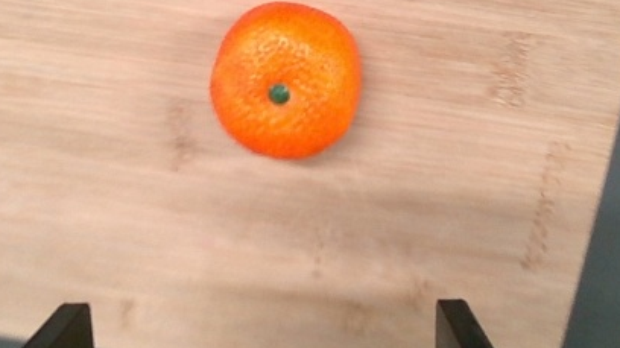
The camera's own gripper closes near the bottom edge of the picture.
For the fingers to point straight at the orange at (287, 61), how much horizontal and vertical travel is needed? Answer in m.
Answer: 0.004 right; 0.078 up
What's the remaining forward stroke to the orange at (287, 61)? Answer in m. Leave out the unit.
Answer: 0.078
